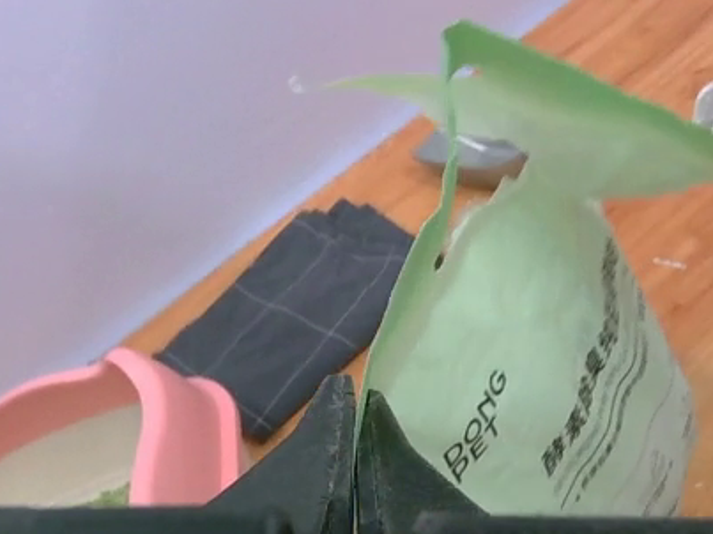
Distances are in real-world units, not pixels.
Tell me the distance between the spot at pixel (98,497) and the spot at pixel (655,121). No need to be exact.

My estimate is 549 millimetres.

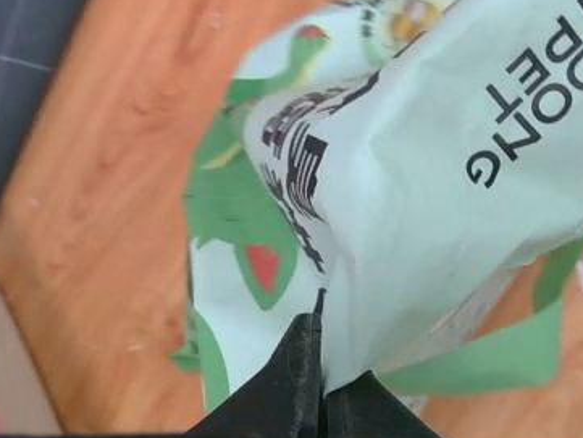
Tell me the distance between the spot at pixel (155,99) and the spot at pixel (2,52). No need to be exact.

My estimate is 108 millimetres.

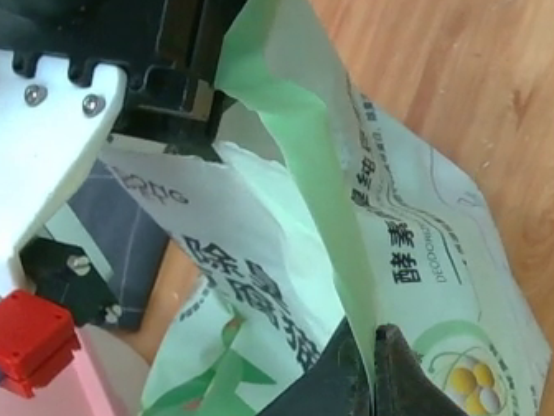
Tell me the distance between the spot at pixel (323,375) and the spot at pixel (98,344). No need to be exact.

My estimate is 351 millimetres.

